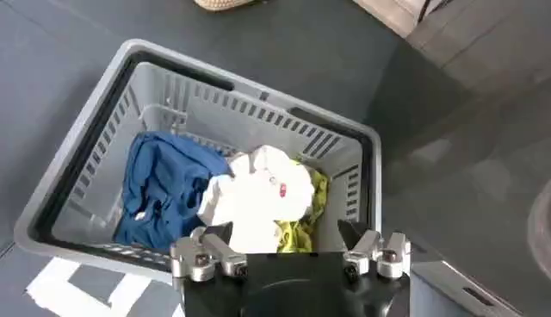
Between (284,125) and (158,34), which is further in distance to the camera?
(158,34)

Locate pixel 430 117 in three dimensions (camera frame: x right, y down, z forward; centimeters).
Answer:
(25.9, -7.5, 47.3)

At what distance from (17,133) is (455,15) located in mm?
994

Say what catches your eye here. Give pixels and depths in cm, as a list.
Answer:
- blue garment (159, 185): 49.2 cm
- white garment (258, 194): 51.3 cm
- yellow-green cloth (306, 220): 54.8 cm

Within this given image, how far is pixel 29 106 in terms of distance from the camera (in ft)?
1.843

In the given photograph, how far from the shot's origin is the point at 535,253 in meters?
0.439

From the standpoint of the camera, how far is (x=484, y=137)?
1.208 ft

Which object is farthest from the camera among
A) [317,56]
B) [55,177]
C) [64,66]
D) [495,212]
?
[317,56]

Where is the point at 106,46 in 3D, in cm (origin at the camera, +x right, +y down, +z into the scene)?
(-40.6, -27.7, 67.3)

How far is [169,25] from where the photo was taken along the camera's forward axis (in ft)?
2.494

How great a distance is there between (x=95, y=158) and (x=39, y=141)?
0.275m

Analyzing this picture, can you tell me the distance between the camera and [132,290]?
49.3 centimetres

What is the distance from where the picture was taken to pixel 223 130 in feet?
1.820

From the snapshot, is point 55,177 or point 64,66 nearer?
point 55,177

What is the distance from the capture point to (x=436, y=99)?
493 mm

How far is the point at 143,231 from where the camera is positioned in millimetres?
489

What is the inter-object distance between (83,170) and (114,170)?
9.8 cm

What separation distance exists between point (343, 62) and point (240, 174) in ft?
1.985
